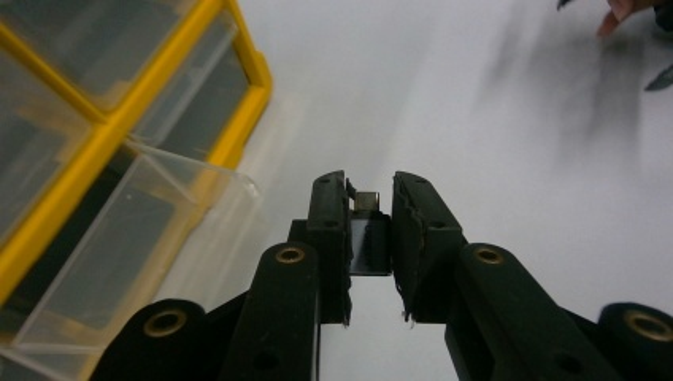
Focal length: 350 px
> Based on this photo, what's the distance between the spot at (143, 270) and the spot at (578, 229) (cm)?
~32.6 centimetres
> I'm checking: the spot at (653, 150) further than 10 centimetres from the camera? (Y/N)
Y
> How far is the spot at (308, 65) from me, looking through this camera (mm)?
Depth: 359 millimetres.
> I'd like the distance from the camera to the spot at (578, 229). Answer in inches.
Roughly 10.3 inches.
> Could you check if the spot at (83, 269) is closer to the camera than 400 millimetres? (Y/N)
Y
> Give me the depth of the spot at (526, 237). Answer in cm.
It's roughly 26.2 centimetres from the lens.
